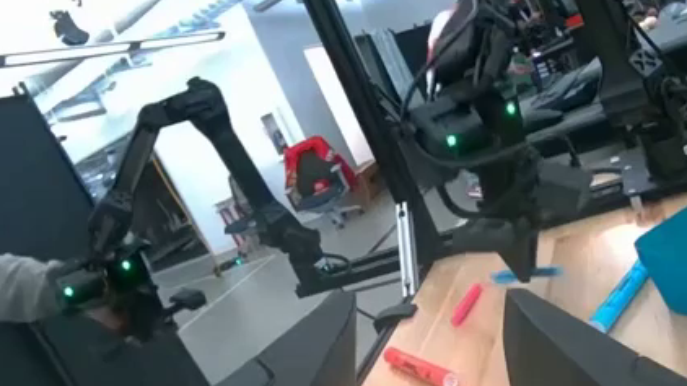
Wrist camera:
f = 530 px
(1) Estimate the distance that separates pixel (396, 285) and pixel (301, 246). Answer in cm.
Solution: 19.2
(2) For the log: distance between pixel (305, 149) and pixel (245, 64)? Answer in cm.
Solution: 110.1
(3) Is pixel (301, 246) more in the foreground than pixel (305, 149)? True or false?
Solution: true
